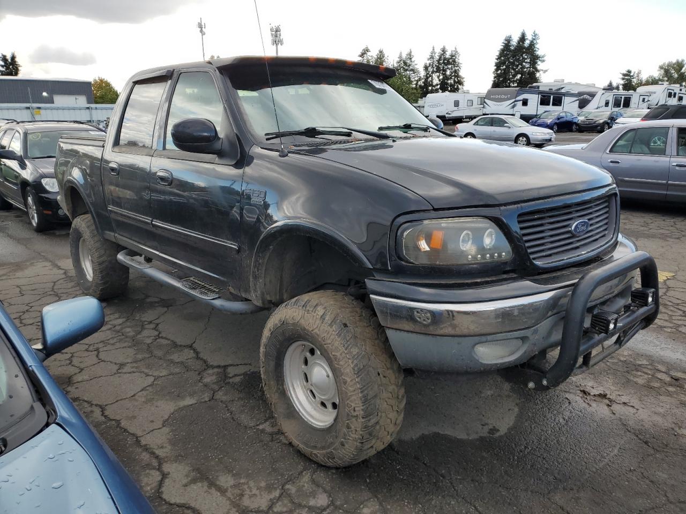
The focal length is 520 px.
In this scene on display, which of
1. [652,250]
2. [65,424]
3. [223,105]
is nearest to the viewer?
[65,424]

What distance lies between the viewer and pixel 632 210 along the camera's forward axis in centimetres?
878

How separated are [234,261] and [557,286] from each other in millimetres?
1695

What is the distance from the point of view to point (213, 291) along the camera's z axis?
10.8 ft

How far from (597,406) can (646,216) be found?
21.1 feet

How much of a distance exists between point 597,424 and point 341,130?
88.0 inches

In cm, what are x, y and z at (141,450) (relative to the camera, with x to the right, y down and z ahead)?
(-106, 102, 271)

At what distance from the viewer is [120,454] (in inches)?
106

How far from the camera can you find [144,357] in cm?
379

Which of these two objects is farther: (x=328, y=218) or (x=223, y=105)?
(x=223, y=105)

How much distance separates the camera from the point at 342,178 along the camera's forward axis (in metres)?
2.35

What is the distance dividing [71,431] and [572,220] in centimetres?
218

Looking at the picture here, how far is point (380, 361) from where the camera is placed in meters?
2.24

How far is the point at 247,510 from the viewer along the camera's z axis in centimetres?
229

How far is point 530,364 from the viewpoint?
2305 millimetres

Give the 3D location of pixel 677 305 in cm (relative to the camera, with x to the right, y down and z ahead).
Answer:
(296, 43, 457)

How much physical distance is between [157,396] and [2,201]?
29.9ft

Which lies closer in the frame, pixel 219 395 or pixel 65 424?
pixel 65 424

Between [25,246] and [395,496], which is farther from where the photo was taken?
[25,246]

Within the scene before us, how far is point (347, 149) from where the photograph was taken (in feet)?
8.80

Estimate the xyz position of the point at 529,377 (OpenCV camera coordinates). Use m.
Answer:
(0.92, 0.60, 2.55)

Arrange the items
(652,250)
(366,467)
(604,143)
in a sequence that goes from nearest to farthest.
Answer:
1. (366,467)
2. (652,250)
3. (604,143)

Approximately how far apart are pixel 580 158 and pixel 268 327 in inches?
302
